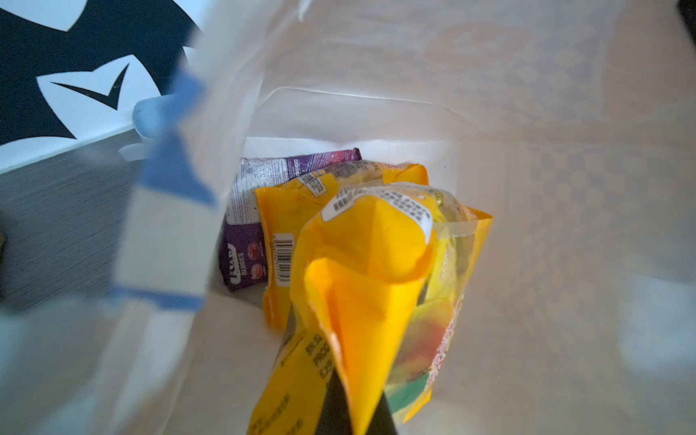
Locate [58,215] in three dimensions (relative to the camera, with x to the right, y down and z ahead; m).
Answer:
(-0.339, -0.003, 0.317)

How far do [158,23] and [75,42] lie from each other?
0.310 ft

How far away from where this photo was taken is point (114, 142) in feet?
1.237

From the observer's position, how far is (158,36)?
36.6cm

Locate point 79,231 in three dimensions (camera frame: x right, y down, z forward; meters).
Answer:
(-0.308, 0.016, 0.310)

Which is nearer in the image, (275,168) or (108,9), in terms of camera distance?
(275,168)

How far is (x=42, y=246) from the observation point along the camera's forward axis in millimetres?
296

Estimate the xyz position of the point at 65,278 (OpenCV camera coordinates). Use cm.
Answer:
(-29.6, 6.0, 28.4)

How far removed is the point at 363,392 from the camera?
69 millimetres

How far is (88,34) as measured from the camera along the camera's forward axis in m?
0.329

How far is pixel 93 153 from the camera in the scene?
365 mm

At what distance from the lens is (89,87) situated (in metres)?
0.364

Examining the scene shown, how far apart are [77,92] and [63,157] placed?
0.272ft

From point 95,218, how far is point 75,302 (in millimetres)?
95

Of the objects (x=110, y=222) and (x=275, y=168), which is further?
(x=110, y=222)

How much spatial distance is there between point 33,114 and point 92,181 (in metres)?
0.110

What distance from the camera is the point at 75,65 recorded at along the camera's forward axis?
34.0cm

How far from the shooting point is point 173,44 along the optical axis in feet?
1.245

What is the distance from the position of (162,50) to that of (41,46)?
120mm

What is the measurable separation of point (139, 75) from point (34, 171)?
173mm
